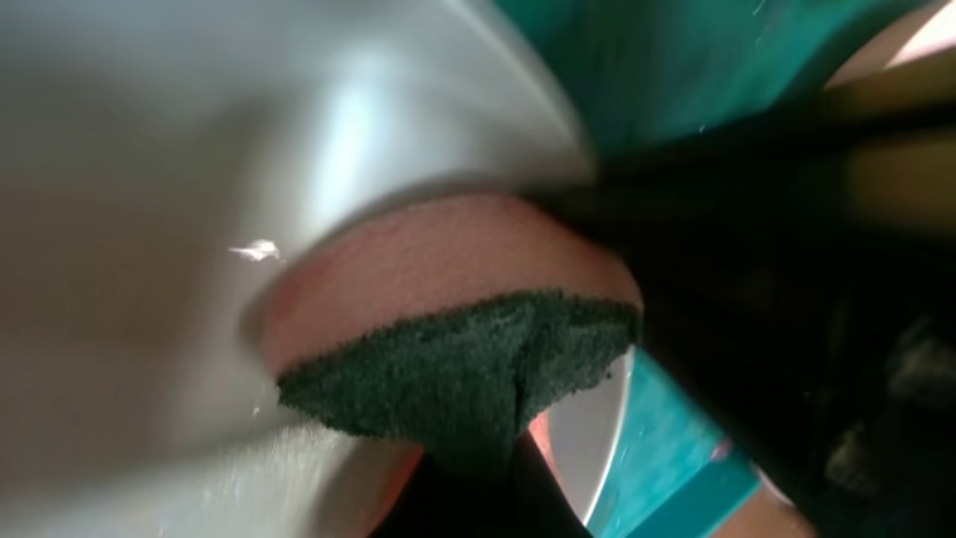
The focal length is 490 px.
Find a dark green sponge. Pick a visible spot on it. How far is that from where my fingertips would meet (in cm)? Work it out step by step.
Where the fingertips would meet: at (475, 442), depth ~ 9.5 cm
Dark green sponge: at (442, 381), depth ~ 6.9 cm
Forward = object depth - fingertip depth = 6.9 - 9.5 = -2.6 cm
Right of the fingertips ~ -0.4 cm
Down from the fingertips ~ -1.8 cm
Distance = sqrt(forward**2 + right**2 + down**2) = sqrt((-2.6)**2 + (-0.4)**2 + (-1.8)**2) = 3.2 cm
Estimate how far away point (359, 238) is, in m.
0.082
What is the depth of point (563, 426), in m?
0.131
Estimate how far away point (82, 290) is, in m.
0.066
